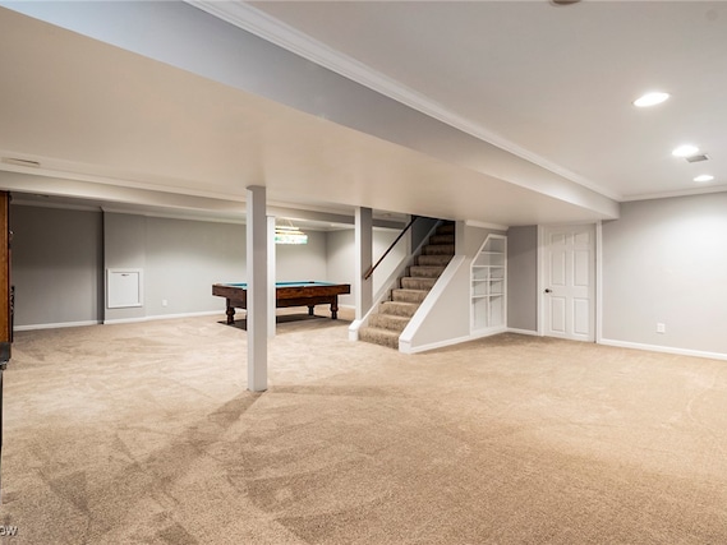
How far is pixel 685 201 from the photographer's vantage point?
17.7 feet

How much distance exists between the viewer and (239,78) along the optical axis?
5.23 ft

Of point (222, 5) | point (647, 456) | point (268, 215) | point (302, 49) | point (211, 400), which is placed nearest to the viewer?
point (222, 5)

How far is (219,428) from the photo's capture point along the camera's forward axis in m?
2.86

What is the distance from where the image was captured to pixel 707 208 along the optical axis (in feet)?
17.2

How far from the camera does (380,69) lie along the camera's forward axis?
2055 mm

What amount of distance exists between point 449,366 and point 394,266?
571 centimetres

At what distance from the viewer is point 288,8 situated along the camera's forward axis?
155 centimetres

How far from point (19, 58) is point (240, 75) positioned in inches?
30.4

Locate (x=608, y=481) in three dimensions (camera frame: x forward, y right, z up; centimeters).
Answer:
(224, 139, -119)

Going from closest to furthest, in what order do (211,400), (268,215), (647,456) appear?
(647,456)
(211,400)
(268,215)

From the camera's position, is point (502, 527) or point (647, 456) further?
point (647, 456)

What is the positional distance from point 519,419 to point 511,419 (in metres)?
0.06

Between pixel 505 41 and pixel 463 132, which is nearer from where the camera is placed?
pixel 505 41

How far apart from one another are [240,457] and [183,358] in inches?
117

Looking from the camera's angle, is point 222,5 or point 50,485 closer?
point 222,5

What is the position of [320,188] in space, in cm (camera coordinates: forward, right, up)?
(392, -44, 86)

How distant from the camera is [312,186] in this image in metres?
3.84

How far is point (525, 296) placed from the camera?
23.0ft

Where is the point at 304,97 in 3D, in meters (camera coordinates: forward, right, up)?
(1.83, -0.28, 0.83)

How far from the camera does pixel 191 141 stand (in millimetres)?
2346

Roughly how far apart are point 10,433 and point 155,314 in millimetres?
5918

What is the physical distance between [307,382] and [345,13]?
3341 millimetres
